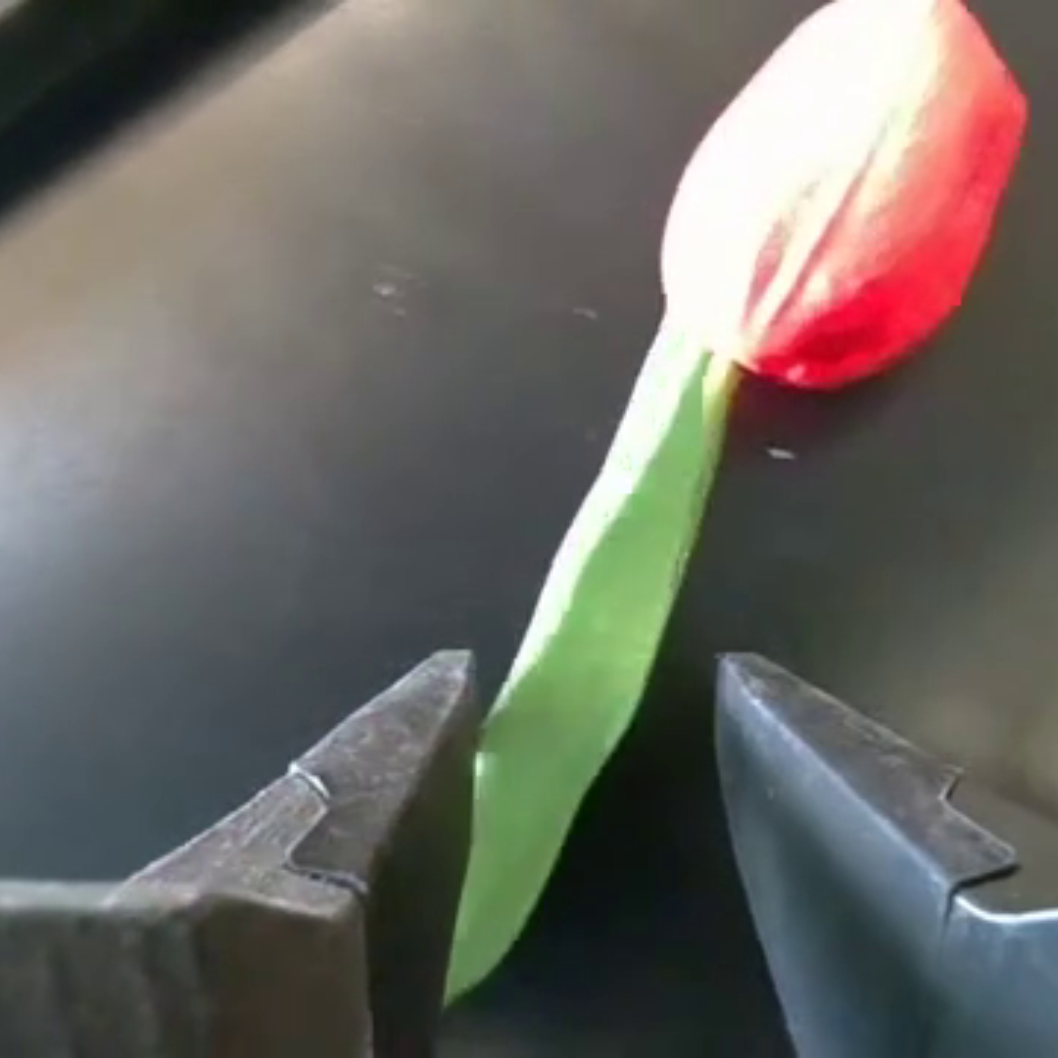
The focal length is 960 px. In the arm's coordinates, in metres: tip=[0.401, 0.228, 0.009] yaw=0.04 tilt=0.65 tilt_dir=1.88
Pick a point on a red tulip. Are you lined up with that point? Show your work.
Red tulip: at (850, 166)
Spot straight below the gripper: (613, 707)
Gap right in the picture ≈ 0.030 m
Gap up in the picture ≈ 0.054 m
Picture right, in the arm's axes = (cos(yaw), sin(yaw)) = (cos(0.04), sin(0.04)) = (0.999, 0.040)
Picture up, in the arm's axes = (-sin(yaw), cos(yaw)) = (-0.040, 0.999)
Move = gap right × picture right + gap up × picture up = 0.030 × (0.999, 0.040) + 0.054 × (-0.040, 0.999) = (0.028, 0.055) m
New position = tip + move = (0.401, 0.228) + (0.028, 0.055) = (0.429, 0.283) m
Distance to move = √(0.028² + 0.055²) = 0.062 m
Lined up (within 0.02 m)? 0.062 ≥ 0.02, so no
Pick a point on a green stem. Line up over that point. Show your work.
Green stem: at (562, 709)
Spot straight below the gripper: (613, 707)
Gap right in the picture ≈ -0.006 m
Gap up in the picture ≈ 0.000 m
Picture right, in the arm's axes = (cos(yaw), sin(yaw)) = (cos(0.04), sin(0.04)) = (0.999, 0.040)
Picture up, in the arm's axes = (-sin(yaw), cos(yaw)) = (-0.040, 0.999)
Move = gap right × picture right + gap up × picture up = -0.006 × (0.999, 0.040) + 0.000 × (-0.040, 0.999) = (-0.006, 0.000) m
New position = tip + move = (0.401, 0.228) + (-0.006, 0.000) = (0.395, 0.228) m
Distance to move = √((-0.006)² + 0.000²) = 0.006 m
Lined up before the move (within 0.02 m)? 0.006 < 0.02, so yes
